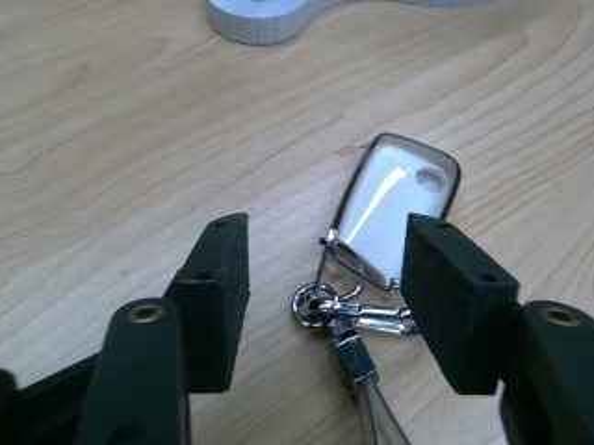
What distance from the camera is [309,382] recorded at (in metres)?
0.14

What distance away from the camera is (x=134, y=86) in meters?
0.20

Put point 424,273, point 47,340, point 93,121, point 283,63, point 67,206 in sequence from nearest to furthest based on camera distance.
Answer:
point 424,273 < point 47,340 < point 67,206 < point 93,121 < point 283,63

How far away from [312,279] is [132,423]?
0.11 meters

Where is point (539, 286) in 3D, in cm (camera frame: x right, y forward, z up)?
(9.6, 16.0, -2.5)

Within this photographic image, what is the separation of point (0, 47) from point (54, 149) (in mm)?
79

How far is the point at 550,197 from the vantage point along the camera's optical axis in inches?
7.11

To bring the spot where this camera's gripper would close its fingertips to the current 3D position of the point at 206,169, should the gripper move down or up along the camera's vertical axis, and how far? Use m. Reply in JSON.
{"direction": "up", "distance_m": 0.029}

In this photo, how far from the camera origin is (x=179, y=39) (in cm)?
21.4

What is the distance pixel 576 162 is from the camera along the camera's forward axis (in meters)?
0.19

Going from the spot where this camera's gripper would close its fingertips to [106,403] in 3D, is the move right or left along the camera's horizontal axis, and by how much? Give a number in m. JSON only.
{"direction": "left", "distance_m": 0.031}

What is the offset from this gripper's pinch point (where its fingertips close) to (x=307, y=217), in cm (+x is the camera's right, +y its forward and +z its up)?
(-0.3, 5.5, 0.8)

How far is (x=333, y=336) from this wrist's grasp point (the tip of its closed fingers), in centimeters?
4.5

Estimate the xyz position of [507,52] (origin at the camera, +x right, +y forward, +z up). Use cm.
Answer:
(11.8, 22.6, 9.5)

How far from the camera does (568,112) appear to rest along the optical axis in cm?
20.7

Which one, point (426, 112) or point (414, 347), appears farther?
point (426, 112)

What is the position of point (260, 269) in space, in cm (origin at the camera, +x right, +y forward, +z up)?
(-1.4, 15.5, -1.8)

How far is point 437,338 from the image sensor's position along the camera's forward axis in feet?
0.28

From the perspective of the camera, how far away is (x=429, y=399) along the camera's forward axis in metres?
0.14

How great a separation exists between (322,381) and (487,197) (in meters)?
0.11

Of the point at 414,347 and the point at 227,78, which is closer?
the point at 414,347

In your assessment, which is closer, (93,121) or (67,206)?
(67,206)

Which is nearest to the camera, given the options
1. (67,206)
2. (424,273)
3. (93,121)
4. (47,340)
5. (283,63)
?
(424,273)

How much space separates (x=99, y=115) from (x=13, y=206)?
0.06 meters

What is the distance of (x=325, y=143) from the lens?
187 mm

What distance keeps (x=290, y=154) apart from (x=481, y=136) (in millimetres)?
94
